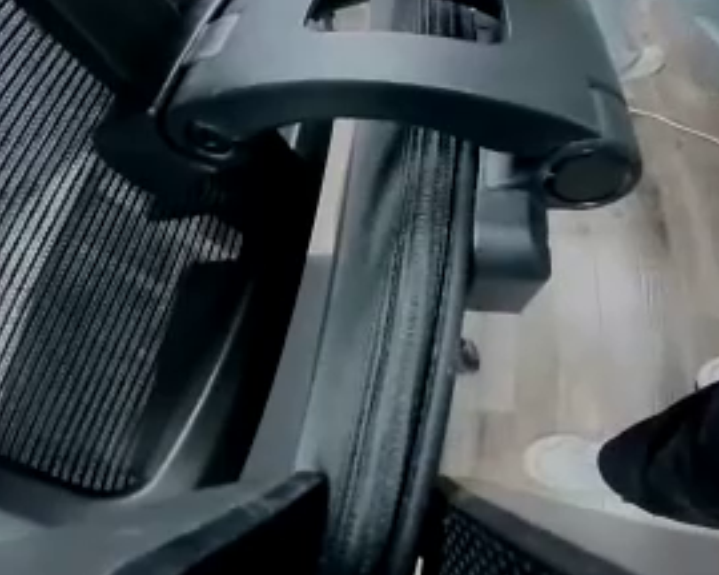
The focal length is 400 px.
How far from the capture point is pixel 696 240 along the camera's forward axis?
0.739 metres

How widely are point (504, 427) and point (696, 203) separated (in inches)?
27.42

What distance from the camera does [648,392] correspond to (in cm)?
67.5

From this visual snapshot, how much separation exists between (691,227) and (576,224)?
10.67 inches

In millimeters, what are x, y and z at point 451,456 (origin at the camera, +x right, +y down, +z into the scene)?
(195, 363, 807)

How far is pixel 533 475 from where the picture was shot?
710 millimetres

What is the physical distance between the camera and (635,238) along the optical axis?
2.656 feet

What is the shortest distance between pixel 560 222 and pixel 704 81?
665 millimetres

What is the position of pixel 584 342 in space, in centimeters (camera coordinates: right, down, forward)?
(47.6, 11.6, 77.8)

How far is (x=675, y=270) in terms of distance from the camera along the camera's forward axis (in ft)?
2.429

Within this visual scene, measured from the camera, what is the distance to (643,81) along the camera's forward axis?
3.096 ft

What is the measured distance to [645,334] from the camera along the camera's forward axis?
72.3 centimetres

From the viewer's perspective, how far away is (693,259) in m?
0.729

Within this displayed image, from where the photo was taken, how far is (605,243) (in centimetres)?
83.7

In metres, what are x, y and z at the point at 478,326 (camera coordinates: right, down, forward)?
(0.274, 0.090, 0.903)

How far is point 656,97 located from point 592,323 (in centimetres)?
70.9
